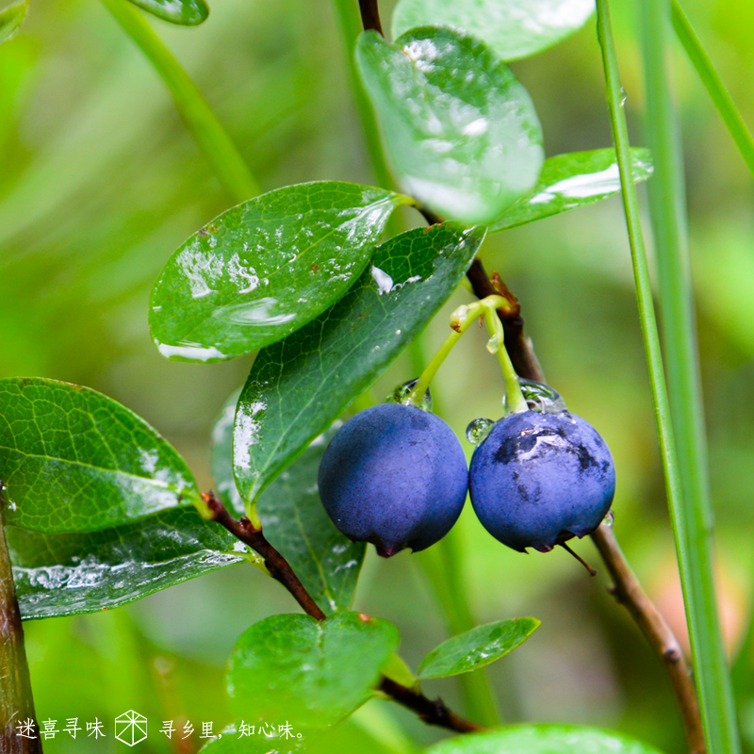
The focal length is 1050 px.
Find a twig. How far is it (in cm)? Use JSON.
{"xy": [316, 613], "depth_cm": 7.0}
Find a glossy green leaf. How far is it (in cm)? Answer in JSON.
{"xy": [344, 350], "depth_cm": 6.6}
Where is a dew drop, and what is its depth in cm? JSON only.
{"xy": [406, 396], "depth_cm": 7.6}
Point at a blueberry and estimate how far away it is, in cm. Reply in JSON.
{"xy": [394, 479], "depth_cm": 6.9}
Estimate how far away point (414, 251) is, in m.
0.068
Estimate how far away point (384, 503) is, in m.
0.069
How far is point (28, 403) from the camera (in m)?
0.069
